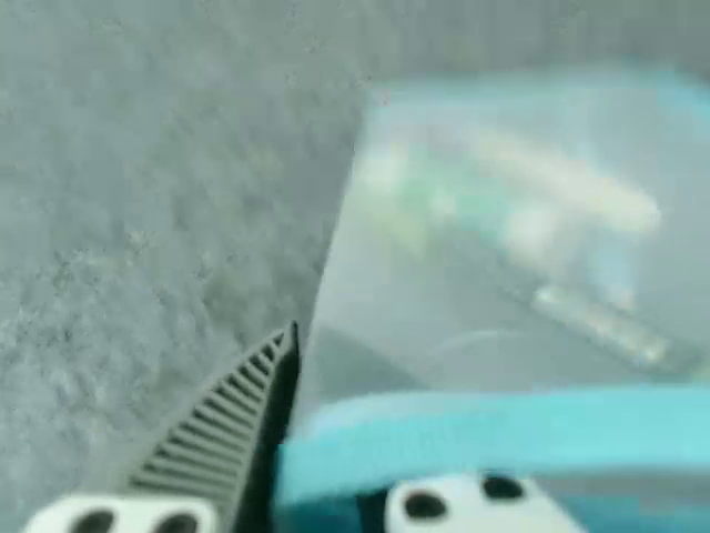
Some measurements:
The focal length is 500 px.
does the camera sit more than 34 cm from the stationery @ <555, 178>
True or false?
Answer: false
which is nearer, point <247, 410> or point <480, 28>
Tell me briefly.
Answer: Point <247, 410>, by the look of it.
Between point <462, 18> and point <131, 472>, which is further from where the shot was taken? Answer in a sentence.
Answer: I'd go with point <462, 18>.
